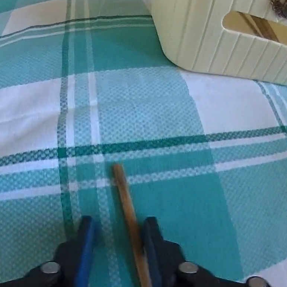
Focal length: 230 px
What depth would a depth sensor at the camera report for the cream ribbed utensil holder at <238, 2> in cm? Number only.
13.1

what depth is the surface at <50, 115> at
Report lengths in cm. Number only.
15.3

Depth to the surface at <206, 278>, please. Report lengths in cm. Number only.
7.0

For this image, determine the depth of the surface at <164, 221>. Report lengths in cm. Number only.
12.5

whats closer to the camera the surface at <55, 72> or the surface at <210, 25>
surface at <210, 25>

